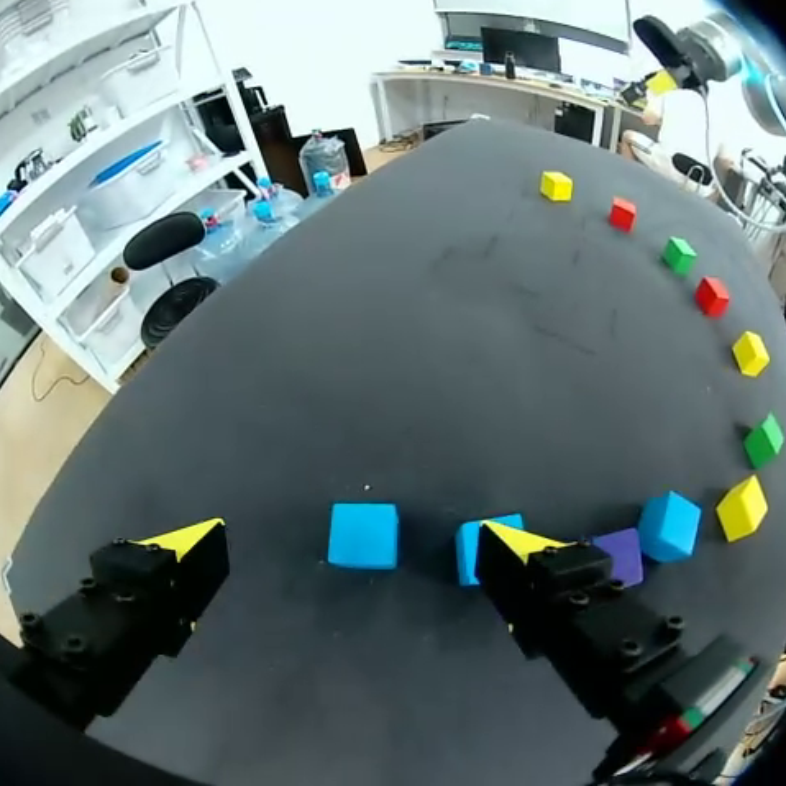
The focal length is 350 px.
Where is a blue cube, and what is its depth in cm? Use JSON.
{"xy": [361, 540], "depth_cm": 15.0}
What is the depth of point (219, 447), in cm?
22.5
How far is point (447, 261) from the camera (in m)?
0.287
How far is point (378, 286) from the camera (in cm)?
28.2
